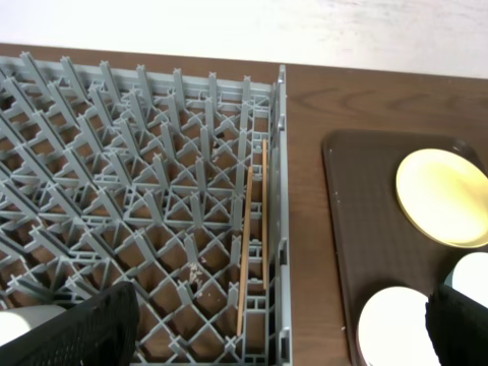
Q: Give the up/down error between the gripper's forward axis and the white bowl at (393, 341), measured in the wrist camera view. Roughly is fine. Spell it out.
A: down by thirty centimetres
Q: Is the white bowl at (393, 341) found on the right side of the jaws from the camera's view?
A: yep
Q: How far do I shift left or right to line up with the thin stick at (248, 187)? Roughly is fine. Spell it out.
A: left by five centimetres
